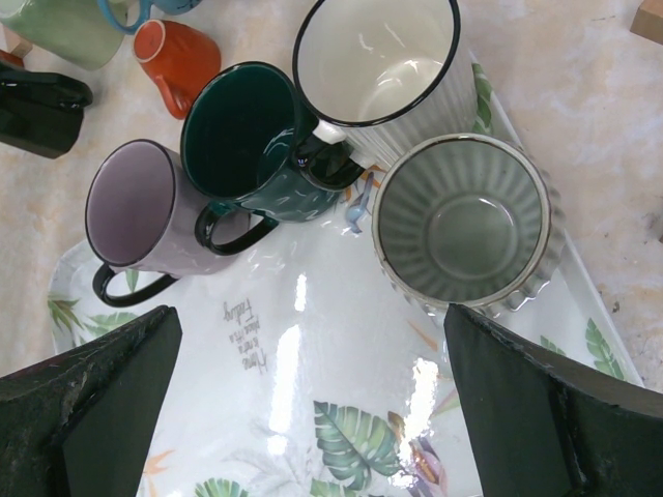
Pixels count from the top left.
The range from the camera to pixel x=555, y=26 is 11.3 inches.
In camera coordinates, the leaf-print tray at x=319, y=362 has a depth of 12.7 inches.
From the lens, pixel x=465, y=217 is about 11.5 inches away.
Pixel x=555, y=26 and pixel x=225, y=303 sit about 12.0 inches from each other.
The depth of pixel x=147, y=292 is 13.8 inches.
